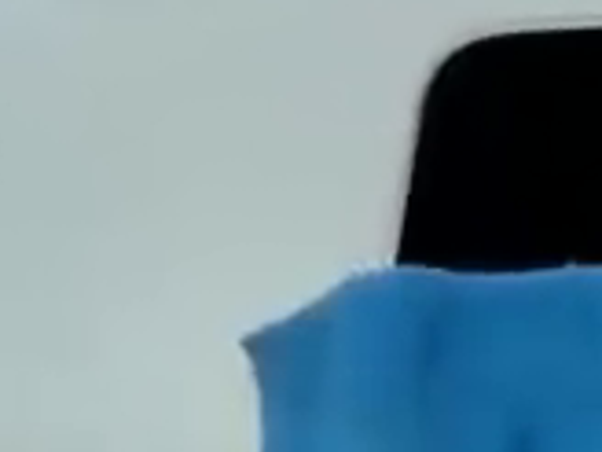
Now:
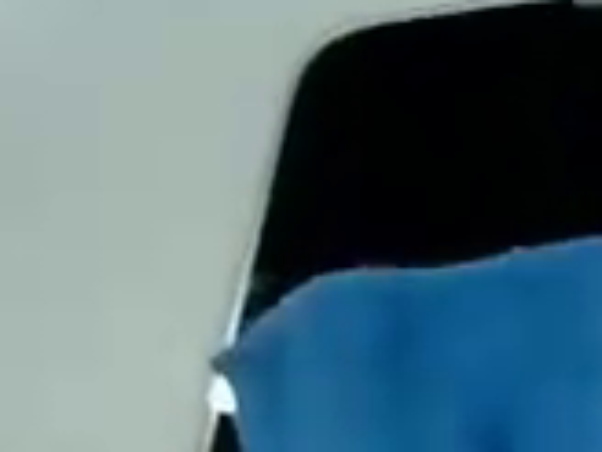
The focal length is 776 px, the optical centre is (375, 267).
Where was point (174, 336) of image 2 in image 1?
hidden
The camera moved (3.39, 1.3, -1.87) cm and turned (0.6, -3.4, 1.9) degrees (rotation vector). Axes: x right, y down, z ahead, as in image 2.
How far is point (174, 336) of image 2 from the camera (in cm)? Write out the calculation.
Same point in image 1: hidden, so can't triangulate
Depth by eye ≈ 19.8 cm
